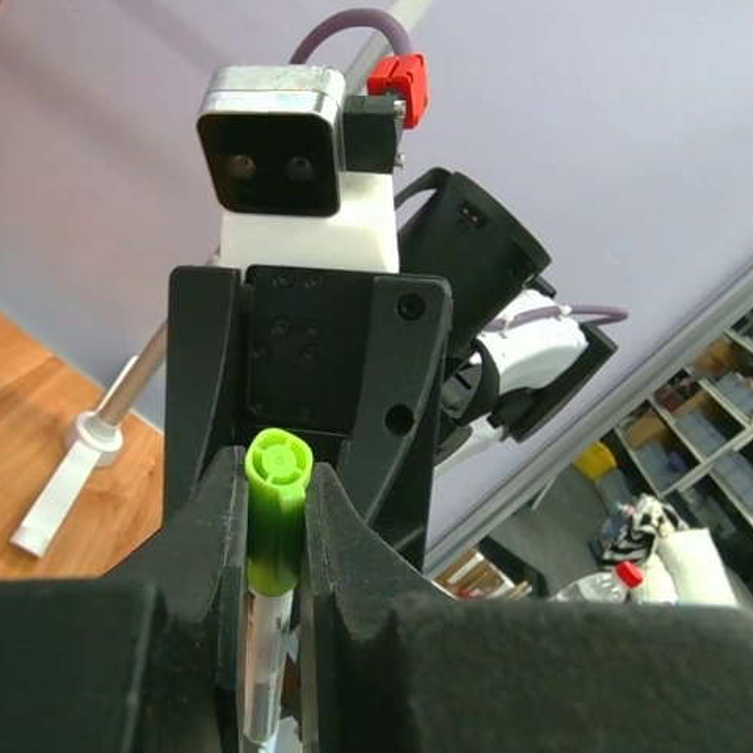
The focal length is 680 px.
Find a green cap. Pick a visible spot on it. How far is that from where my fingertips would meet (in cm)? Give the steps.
Where the fingertips would meet: pixel (277, 468), depth ≈ 14.9 cm
Green cap: pixel (280, 458), depth ≈ 12.4 cm
Ahead = object depth − fingertip depth = 12.4 − 14.9 = -2.5 cm
Right of the fingertips ≈ 0.1 cm
Down from the fingertips ≈ -0.5 cm
Total distance = √(ahead² + right² + down²) = √((-2.5)² + 0.1² + (-0.5)²) = 2.6 cm
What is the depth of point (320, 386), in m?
0.212
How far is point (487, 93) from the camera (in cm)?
69.6
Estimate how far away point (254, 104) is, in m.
0.190
